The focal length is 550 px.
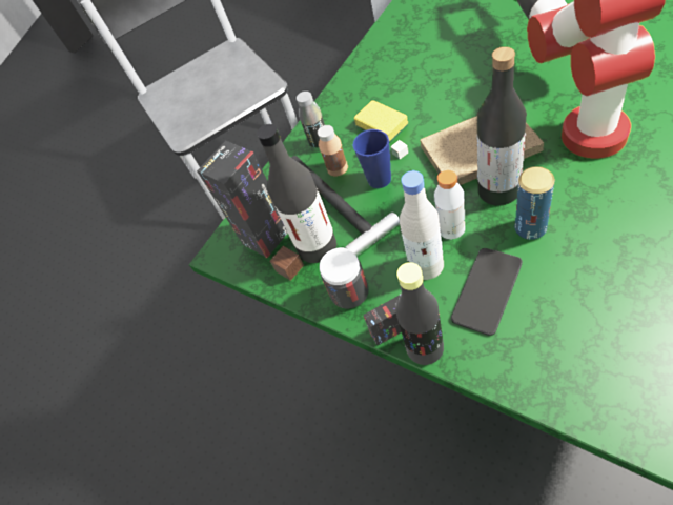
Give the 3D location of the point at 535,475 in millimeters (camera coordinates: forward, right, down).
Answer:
(1443, 522, 582)

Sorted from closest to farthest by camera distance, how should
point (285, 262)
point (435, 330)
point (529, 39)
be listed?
point (435, 330)
point (285, 262)
point (529, 39)

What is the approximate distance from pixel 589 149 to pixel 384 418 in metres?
0.962

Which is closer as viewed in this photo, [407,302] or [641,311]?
[407,302]

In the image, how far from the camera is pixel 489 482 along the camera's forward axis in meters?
1.458

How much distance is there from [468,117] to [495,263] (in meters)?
0.367

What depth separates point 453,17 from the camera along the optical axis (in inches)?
52.70

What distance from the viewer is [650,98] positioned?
42.03 inches

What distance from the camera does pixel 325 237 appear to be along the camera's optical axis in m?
0.981

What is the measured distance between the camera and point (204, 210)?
2.235 meters

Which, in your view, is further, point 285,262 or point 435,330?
point 285,262

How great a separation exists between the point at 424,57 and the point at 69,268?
166.9 cm

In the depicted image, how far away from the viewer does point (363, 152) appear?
41.88 inches

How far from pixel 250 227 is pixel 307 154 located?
284 mm

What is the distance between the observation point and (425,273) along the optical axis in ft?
3.072

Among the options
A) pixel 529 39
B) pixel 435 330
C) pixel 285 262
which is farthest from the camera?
pixel 529 39

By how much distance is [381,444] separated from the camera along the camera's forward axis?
157.2 centimetres

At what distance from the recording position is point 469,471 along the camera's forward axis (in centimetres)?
148.2

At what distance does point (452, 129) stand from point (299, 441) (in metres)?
1.019

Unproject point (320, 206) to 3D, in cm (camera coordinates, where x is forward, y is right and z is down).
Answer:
(93.3, -2.8, -7.7)

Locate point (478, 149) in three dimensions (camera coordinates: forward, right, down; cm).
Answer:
(92.7, 24.0, -17.2)

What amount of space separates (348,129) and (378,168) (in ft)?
0.676
